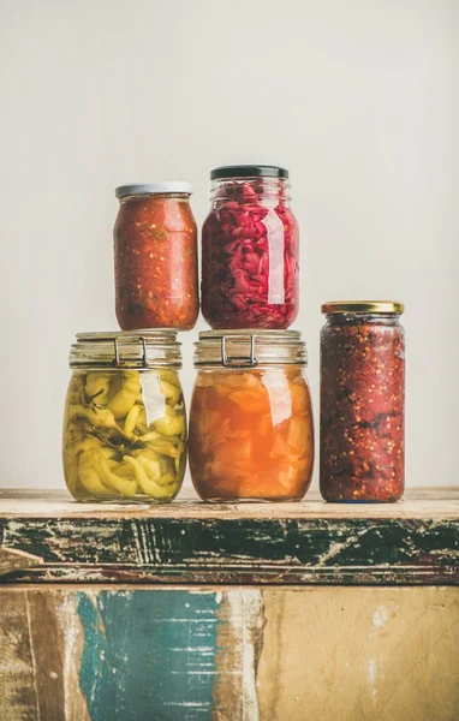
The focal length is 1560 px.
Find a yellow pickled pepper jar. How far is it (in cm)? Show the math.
Position in the image: (125, 418)
Edge pixels: (123, 501), (127, 332)
Span in the image = sqrt((127 - 123)^2 + (501 - 332)^2) = 169 px
Real span ≈ 13.8 cm
Depth = focal length * real span / span in the image = 1560 * 13.8 / 169 = 127.4 cm
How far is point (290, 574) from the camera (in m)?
1.206
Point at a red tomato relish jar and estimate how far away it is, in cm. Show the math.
Position in the image: (363, 401)
Edge pixels: (363, 303), (363, 500)
Span in the image = 500 - 303 = 197 px
Real span ≈ 16.1 cm
Depth = focal length * real span / span in the image = 1560 * 16.1 / 197 = 127.5 cm
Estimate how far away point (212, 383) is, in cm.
129.0
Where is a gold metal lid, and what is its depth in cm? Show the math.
Position in the image: (363, 307)
Edge pixels: (322, 307), (404, 307)
Span in the image = 404 - 322 = 82 px
Real span ≈ 6.6 cm
Depth = focal length * real span / span in the image = 1560 * 6.6 / 82 = 125.6 cm
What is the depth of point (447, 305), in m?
1.517
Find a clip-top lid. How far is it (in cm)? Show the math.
Position in the image: (249, 349)
Edge pixels: (195, 349), (305, 347)
Span in the image = sqrt((305 - 195)^2 + (349 - 347)^2) = 110 px
Real span ≈ 9.1 cm
Depth = focal length * real span / span in the image = 1560 * 9.1 / 110 = 129.1 cm
